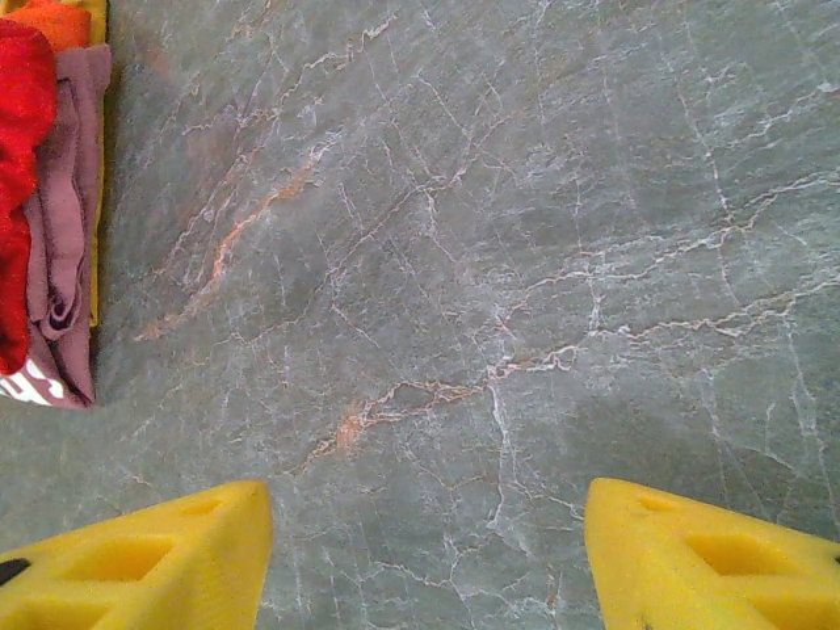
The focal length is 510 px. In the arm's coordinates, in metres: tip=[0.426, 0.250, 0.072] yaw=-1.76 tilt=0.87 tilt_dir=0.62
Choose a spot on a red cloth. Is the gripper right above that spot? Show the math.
Red cloth: at (28, 59)
Going straight down, the gripper lands at: (555, 463)
Offset right in the image ≈ -0.275 m
Offset up in the image ≈ 0.193 m
Image right, in the arm's axes = (cos(yaw), sin(yaw)) = (cos(-1.76), sin(-1.76)) = (-0.188, -0.982)
Image up, in the arm's axes = (-sin(yaw), cos(yaw)) = (0.982, -0.188)
Move = offset right × image right + offset up × image up = -0.275 × (-0.188, -0.982) + 0.193 × (0.982, -0.188) = (0.241, 0.234) m
Target = tip + move = (0.426, 0.250) + (0.241, 0.234) = (0.667, 0.484) m
Distance to move = √(0.241² + 0.234²) = 0.336 m
Lined up (within 0.02 m)? 0.336 ≥ 0.02, so no
